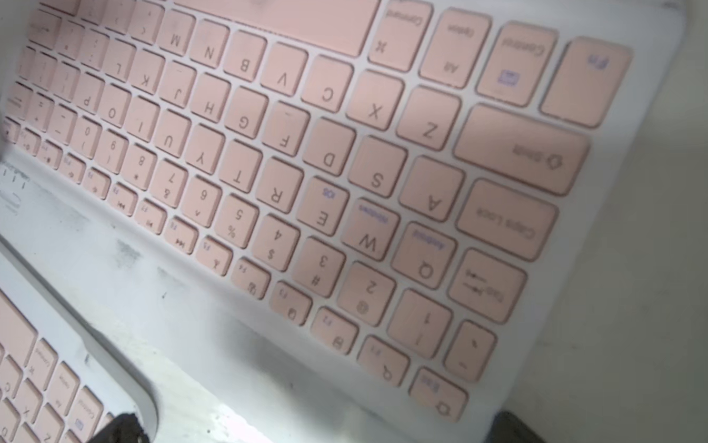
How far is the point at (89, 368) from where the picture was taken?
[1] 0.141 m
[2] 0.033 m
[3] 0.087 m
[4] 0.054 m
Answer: [1]
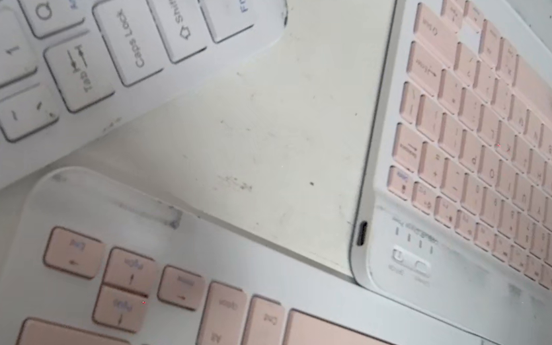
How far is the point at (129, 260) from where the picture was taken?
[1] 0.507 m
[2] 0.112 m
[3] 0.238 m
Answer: [2]
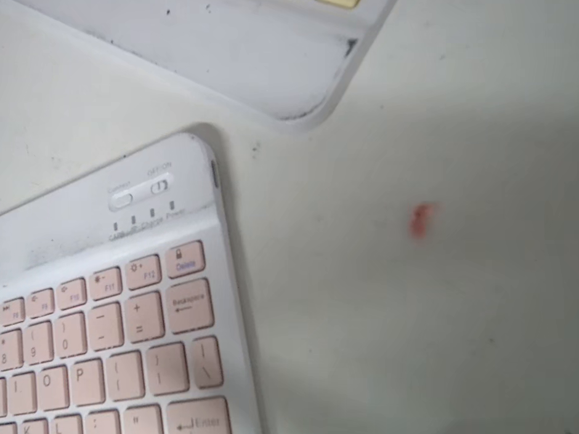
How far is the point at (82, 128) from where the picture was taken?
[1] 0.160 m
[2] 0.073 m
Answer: [1]
